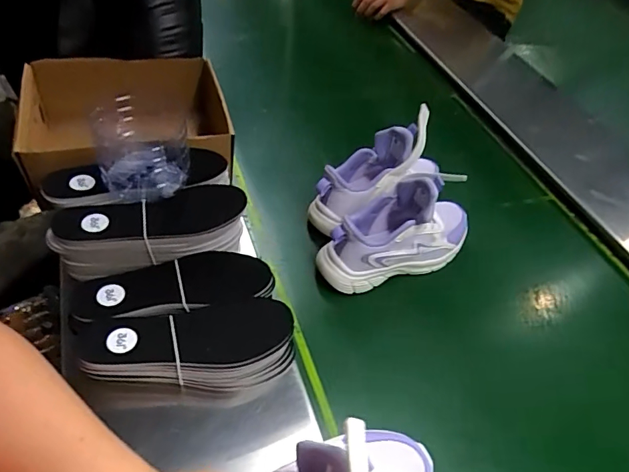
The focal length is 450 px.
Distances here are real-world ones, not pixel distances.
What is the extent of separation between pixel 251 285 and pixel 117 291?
14.2 centimetres

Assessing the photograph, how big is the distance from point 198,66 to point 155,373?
0.45 m

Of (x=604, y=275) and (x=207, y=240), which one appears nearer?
(x=207, y=240)

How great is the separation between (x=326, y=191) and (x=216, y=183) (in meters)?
0.15

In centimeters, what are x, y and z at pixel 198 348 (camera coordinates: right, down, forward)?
(-11.4, 11.1, 44.6)

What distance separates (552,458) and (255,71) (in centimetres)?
91.9

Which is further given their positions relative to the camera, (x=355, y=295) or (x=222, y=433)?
(x=355, y=295)

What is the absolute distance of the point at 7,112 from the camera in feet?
4.93

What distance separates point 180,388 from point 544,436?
0.41m

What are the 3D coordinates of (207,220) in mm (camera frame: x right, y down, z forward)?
(-123, -18, 520)

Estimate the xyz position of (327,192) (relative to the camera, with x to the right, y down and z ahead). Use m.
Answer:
(0.018, -0.061, 0.626)

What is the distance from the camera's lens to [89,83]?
68.2cm

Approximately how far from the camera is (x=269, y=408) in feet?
1.55

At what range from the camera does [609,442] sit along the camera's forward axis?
0.52 meters

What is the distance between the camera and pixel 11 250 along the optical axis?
119.6 centimetres

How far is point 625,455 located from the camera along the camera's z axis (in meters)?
0.52

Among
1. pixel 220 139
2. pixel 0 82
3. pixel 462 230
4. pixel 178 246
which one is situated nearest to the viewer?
pixel 178 246

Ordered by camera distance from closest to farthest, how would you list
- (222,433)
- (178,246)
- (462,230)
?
(222,433)
(178,246)
(462,230)

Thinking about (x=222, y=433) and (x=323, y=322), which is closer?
(x=222, y=433)

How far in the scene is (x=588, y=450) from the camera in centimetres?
51.0

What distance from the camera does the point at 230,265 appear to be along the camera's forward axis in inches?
20.86

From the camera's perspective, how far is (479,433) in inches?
19.79

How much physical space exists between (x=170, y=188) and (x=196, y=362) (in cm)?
20.7
